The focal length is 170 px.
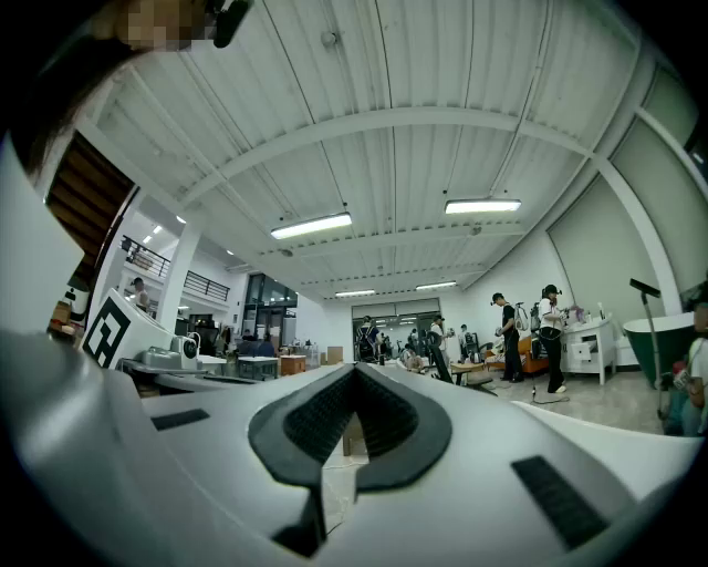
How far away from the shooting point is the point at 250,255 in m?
3.38

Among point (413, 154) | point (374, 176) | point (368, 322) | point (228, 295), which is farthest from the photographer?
point (228, 295)

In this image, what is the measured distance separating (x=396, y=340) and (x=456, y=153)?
5.13m

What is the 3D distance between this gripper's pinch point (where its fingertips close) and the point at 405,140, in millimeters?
2071

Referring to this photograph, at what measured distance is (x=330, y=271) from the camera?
14.574 ft

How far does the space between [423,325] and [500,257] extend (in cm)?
306.3

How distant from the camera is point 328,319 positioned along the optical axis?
5.90m

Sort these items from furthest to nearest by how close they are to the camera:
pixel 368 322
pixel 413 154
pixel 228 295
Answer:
pixel 228 295
pixel 368 322
pixel 413 154

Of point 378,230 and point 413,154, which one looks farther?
point 378,230

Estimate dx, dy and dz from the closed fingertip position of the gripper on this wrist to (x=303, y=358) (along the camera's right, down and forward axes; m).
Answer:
(-1.443, 2.018, 4.125)

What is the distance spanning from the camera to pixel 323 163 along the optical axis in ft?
5.39

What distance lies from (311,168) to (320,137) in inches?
20.05

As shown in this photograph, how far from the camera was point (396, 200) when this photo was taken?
2229 millimetres

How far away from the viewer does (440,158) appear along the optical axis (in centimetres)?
156.3

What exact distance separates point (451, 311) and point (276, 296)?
644.4 cm

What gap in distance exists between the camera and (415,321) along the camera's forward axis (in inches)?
208.66

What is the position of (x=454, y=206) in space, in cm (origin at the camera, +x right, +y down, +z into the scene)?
(123.4, -96.4, 184.0)

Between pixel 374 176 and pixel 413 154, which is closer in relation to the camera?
pixel 413 154

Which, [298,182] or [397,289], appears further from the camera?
[397,289]

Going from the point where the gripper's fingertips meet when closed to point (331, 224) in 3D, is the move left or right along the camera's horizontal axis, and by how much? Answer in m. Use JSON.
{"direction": "left", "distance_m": 0.333}

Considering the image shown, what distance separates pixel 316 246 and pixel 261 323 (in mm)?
4804

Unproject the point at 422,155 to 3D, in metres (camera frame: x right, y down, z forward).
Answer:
(0.738, -1.436, 1.555)

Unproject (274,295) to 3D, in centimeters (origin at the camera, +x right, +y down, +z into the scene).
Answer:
(-323.6, 50.0, 621.9)

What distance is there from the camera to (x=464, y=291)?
5390mm

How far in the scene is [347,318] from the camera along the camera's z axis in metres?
5.79

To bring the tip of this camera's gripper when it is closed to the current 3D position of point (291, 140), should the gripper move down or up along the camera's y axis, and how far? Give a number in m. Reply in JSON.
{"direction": "up", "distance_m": 1.423}

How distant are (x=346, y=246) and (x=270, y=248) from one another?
1624 millimetres
